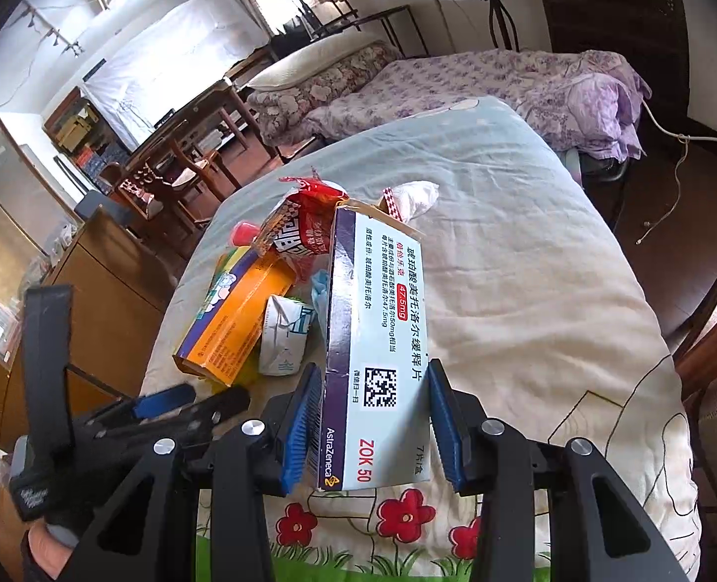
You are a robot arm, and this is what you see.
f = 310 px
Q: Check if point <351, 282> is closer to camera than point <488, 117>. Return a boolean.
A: True
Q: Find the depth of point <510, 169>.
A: Approximately 22.0cm
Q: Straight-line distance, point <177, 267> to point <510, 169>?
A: Approximately 198.1cm
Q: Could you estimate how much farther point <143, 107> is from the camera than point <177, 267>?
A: Approximately 43.7cm
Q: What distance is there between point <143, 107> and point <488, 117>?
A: Approximately 352.1cm
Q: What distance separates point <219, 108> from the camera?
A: Approximately 165.6cm
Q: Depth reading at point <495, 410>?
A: Approximately 13.2cm
